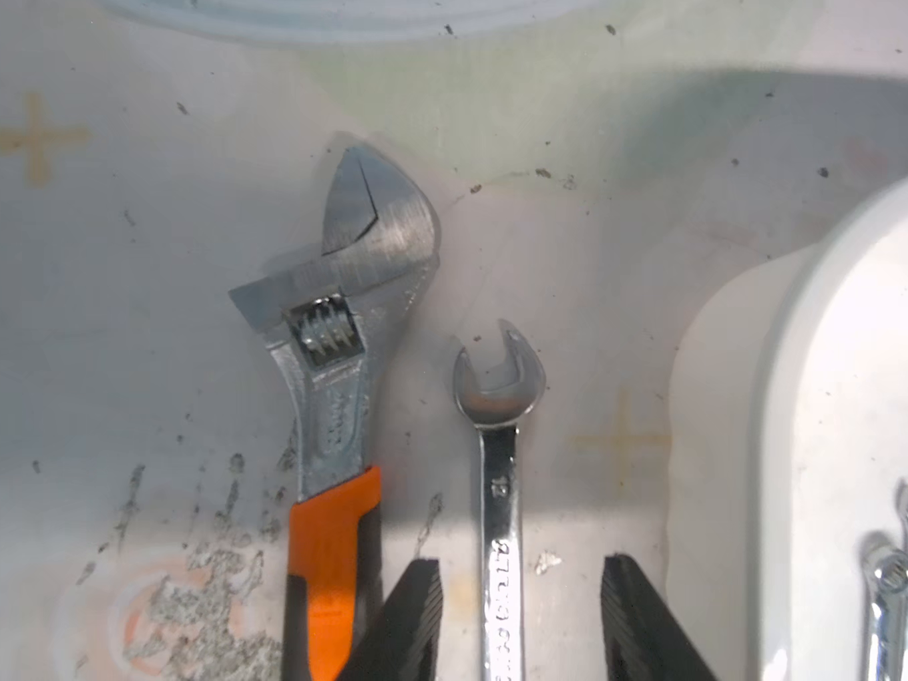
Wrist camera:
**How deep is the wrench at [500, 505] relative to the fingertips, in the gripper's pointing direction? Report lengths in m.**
0.031

